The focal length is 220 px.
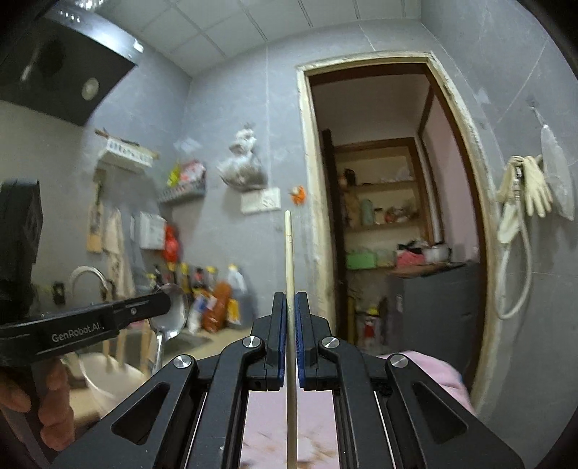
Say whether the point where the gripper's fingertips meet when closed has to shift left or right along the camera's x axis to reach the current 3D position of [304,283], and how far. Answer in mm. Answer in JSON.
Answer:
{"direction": "right", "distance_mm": 66}

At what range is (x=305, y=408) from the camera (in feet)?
0.96

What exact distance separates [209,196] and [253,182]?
27.2cm

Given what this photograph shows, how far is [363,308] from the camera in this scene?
1932 mm

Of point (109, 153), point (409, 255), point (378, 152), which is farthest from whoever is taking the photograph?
point (378, 152)

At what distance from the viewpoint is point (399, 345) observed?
1047 mm

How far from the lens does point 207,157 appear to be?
1.03 m

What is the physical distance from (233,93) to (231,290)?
1043 millimetres

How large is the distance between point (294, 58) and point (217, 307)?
1289mm

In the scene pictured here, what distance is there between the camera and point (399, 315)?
1.07 metres

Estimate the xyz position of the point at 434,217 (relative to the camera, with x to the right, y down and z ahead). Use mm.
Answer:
(1315, -208, 1653)

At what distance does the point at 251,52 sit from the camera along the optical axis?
40.17 inches

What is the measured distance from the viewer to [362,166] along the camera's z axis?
2.08 m

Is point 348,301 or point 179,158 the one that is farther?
point 348,301

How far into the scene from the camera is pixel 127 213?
81.6cm

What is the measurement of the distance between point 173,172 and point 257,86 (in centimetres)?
63.2

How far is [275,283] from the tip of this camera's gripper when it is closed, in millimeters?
737

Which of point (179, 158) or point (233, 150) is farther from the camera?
point (179, 158)

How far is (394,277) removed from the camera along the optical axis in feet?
4.02

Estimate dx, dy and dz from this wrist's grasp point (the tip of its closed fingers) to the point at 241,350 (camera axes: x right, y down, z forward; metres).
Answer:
(-0.018, 0.004, -0.056)

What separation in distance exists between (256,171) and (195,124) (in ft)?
2.07

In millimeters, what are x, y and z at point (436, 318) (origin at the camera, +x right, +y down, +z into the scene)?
(783, 406, 914)

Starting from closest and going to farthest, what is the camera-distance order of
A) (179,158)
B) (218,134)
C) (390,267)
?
(218,134)
(179,158)
(390,267)

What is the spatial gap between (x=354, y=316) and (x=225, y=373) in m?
1.91

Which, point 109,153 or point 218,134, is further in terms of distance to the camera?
point 218,134

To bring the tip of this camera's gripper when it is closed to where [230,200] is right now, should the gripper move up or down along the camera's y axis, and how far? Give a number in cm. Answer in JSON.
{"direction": "up", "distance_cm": 21.5}

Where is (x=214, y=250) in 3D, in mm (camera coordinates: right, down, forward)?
(-323, 41, 964)
